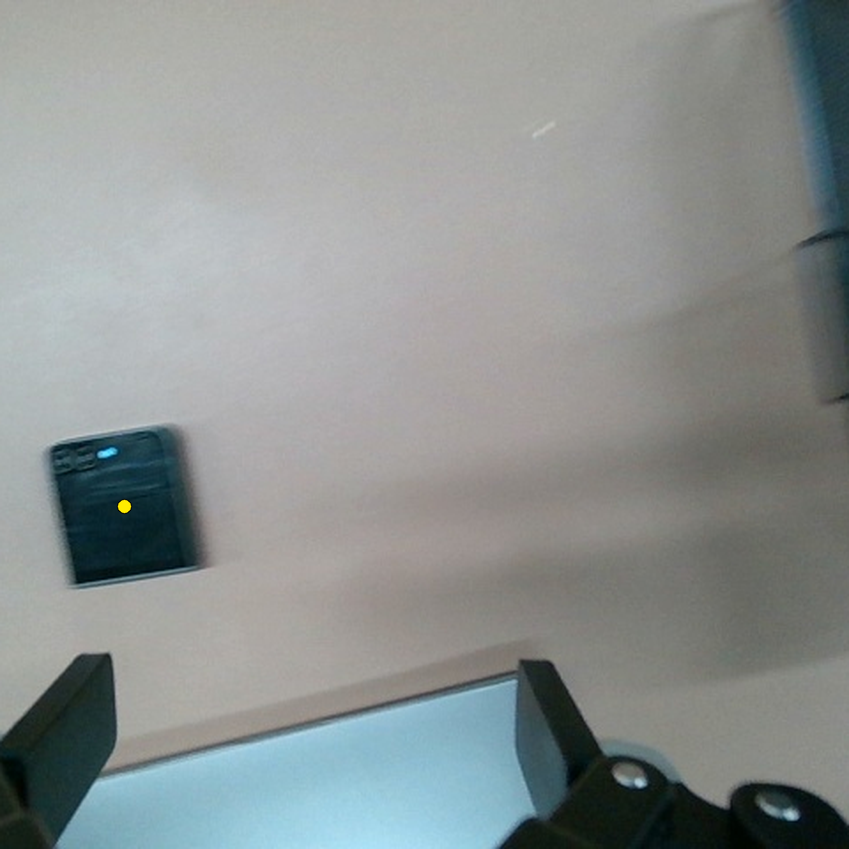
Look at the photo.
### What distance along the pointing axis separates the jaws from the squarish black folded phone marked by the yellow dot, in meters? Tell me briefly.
About 0.227 meters, forward only.

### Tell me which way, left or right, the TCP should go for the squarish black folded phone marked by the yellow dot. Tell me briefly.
Left, I think.

